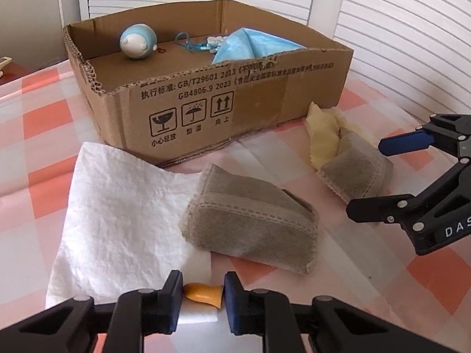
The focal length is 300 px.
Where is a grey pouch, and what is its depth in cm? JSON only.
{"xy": [251, 219], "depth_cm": 17.5}
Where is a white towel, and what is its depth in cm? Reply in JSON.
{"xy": [120, 227], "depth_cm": 16.9}
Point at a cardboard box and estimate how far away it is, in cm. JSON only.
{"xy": [239, 100], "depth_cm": 21.7}
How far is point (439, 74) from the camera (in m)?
0.332
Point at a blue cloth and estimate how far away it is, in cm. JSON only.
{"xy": [255, 43], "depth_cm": 27.7}
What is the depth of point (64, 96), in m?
0.298
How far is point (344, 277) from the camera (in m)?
0.173
